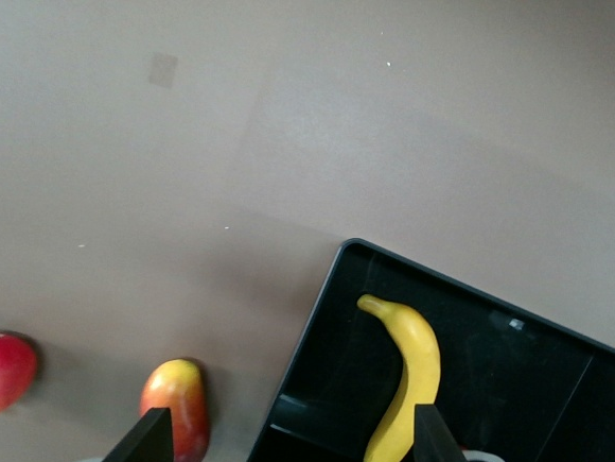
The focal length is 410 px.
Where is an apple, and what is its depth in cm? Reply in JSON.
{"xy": [7, 361], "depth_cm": 37.8}
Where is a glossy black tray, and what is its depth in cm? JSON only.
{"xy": [533, 393], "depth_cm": 44.3}
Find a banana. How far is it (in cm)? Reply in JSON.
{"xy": [408, 328], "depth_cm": 39.2}
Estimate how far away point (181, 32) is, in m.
0.380
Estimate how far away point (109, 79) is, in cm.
38.5
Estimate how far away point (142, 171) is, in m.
0.399
